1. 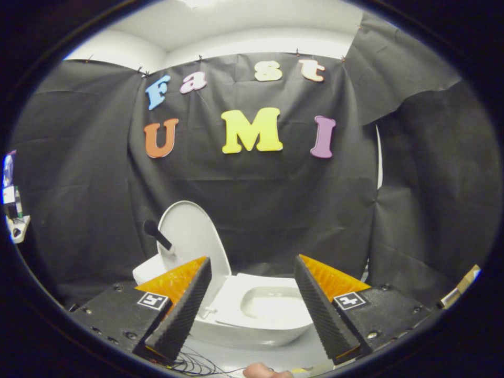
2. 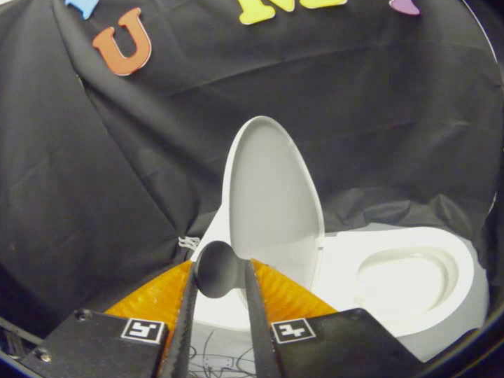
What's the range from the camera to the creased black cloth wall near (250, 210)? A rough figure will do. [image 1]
about 1173 mm
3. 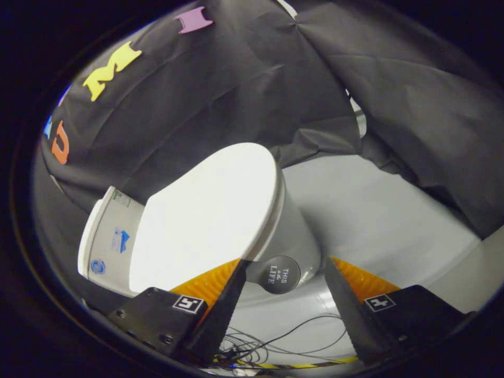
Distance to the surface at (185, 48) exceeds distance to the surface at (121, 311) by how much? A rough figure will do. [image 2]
about 662 mm
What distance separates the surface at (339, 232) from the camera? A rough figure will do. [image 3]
about 458 mm
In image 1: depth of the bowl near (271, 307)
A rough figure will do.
about 539 mm
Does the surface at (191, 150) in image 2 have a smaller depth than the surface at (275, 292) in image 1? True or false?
false
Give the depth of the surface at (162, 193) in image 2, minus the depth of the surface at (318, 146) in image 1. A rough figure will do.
240 mm
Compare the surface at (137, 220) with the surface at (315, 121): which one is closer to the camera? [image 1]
the surface at (315, 121)
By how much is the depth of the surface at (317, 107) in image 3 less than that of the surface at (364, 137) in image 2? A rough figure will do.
197 mm
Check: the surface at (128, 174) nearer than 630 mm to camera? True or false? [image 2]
false
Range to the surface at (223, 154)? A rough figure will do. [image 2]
about 1080 mm
